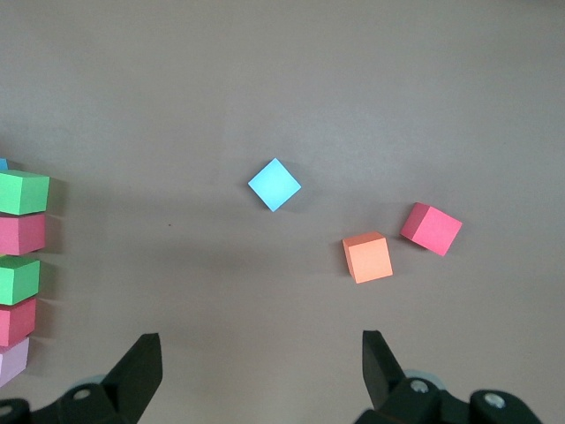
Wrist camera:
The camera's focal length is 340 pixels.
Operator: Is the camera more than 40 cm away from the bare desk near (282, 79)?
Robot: Yep.
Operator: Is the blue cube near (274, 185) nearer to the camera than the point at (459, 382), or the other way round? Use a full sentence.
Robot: Of the point at (459, 382) and the blue cube near (274, 185), the one in front from the camera's view is the blue cube near (274, 185).
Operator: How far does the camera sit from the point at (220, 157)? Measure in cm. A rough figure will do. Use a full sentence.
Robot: Seen from the camera, the point at (220, 157) lies at a depth of 58 cm.
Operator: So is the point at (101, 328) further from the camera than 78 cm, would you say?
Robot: Nope.
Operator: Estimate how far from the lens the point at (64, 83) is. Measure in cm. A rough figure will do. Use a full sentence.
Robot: Relative to the camera, the point at (64, 83) sits at a depth of 56 cm.
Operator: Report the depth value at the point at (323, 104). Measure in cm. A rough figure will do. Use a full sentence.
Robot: The point at (323, 104) is at a depth of 57 cm.
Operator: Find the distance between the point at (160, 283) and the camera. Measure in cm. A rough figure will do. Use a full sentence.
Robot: The camera is separated from the point at (160, 283) by 60 cm.
